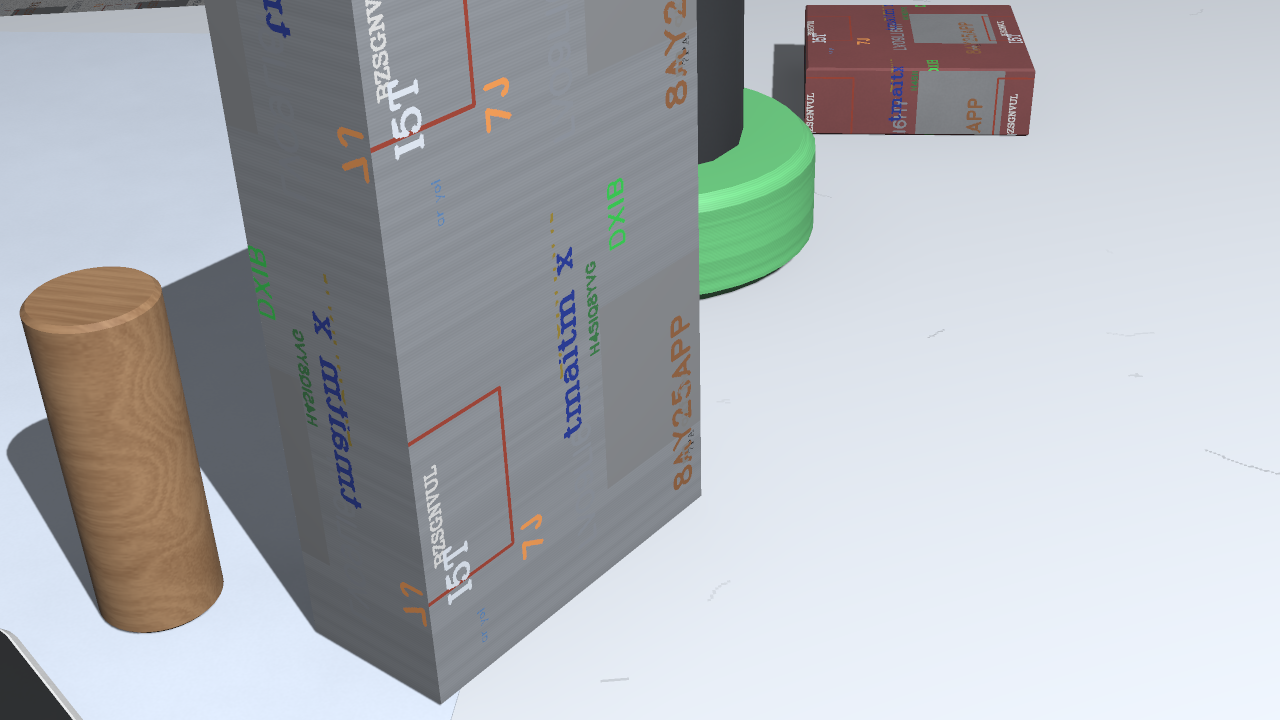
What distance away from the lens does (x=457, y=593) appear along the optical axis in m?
0.308

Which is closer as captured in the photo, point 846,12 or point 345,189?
point 345,189

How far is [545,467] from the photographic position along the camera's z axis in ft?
1.047

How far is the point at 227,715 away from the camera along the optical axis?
0.315m

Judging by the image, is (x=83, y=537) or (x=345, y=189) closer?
(x=345, y=189)

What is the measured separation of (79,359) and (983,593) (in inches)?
7.84

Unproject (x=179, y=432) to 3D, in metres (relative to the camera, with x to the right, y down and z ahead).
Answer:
(-0.097, 0.015, 0.322)

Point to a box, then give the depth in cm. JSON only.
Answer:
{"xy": [916, 70], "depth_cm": 55.7}

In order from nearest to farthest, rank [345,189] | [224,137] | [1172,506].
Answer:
[345,189] → [1172,506] → [224,137]

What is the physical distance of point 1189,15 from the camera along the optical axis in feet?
2.229

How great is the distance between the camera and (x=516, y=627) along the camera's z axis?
0.329 m

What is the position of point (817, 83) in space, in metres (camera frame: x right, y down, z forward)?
(0.065, -0.102, 0.563)

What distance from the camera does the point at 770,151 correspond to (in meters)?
0.472

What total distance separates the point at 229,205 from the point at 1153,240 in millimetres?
311

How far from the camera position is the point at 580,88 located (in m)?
0.291

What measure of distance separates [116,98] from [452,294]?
1.322 ft

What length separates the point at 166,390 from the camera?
31.5 centimetres

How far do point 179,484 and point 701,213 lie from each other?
180 mm
